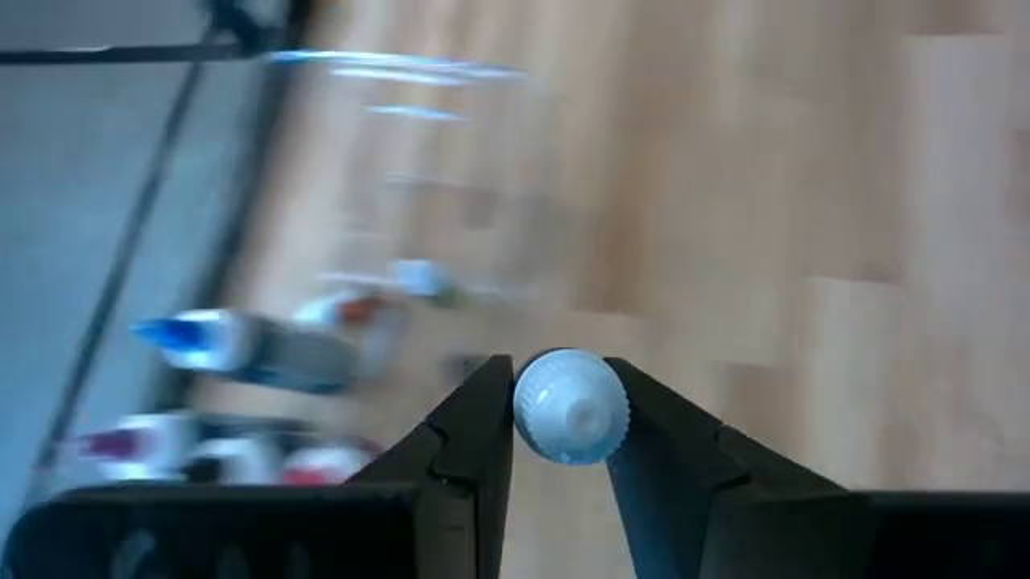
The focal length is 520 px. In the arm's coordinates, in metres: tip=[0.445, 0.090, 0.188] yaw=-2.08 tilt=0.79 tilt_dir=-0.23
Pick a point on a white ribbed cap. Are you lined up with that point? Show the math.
White ribbed cap: pixel (564, 438)
Where the gripper would land if it went straight down: (566, 384)
Offset right in the picture ~ 0.004 m
Offset up in the picture ~ -0.016 m
Picture right, in the arm's axes = (cos(yaw), sin(yaw)) = (cos(-2.08), sin(-2.08)) = (-0.487, -0.873)
Picture up, in the arm's axes = (-sin(yaw), cos(yaw)) = (0.873, -0.487)
Move = offset right * picture right + offset up * picture up = 0.004 * (-0.487, -0.873) + (-0.016) * (0.873, -0.487) = (-0.016, 0.004) m
Target = tip + move = (0.445, 0.090) + (-0.016, 0.004) = (0.429, 0.094) m
Distance to move = sqrt((-0.016)**2 + 0.004**2) = 0.016 m
Lined up (within 0.02 m)? 0.016 < 0.02, so yes
